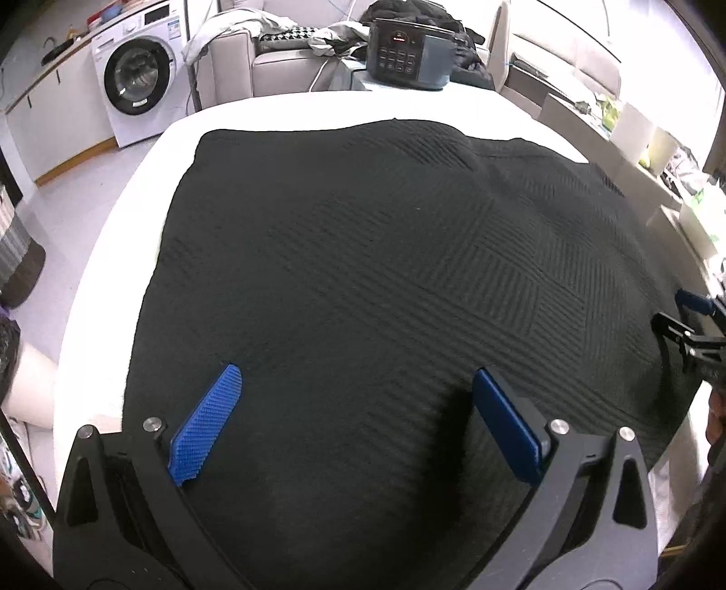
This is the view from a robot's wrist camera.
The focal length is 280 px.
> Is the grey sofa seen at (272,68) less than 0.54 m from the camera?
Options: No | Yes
No
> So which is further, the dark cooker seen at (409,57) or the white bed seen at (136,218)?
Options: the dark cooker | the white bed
the dark cooker
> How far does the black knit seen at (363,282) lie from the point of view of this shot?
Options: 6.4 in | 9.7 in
6.4 in
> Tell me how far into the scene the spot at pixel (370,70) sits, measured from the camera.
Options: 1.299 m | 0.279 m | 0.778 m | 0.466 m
0.778 m
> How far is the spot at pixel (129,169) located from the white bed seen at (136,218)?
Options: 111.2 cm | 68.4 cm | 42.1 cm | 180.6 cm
180.6 cm
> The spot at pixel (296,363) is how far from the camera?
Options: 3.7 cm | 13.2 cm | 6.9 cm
13.2 cm
